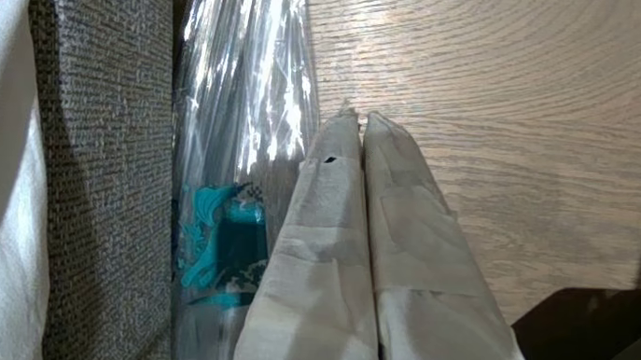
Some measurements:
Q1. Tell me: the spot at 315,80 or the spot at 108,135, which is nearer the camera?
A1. spot at 108,135

